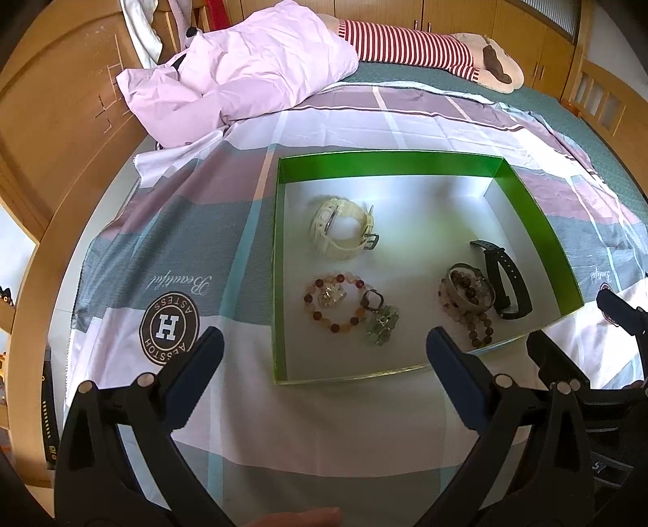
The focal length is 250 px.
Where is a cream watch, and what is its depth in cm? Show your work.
Position in the image: (336, 207)
Edge pixels: (309, 235), (373, 221)
Size in the image = sqrt((373 - 309)^2 + (235 - 221)^2) = 66 px
Real size ≈ 6.7 cm
Depth = focal length * real size / size in the image = 250 * 6.7 / 66 = 25.4 cm
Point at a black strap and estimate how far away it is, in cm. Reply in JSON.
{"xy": [496, 257], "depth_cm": 20.8}
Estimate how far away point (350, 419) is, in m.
0.171
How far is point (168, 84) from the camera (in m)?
0.309
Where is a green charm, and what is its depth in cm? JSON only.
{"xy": [383, 321], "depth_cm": 20.5}
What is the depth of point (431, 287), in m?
0.230
